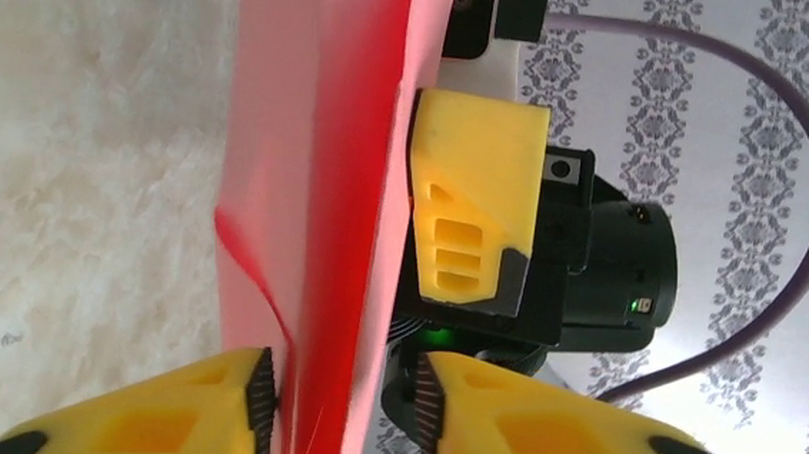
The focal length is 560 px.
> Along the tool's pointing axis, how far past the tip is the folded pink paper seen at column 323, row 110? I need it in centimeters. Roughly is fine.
~2 cm
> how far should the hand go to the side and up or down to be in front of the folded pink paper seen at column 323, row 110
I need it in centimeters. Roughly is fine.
0 cm left and 4 cm up
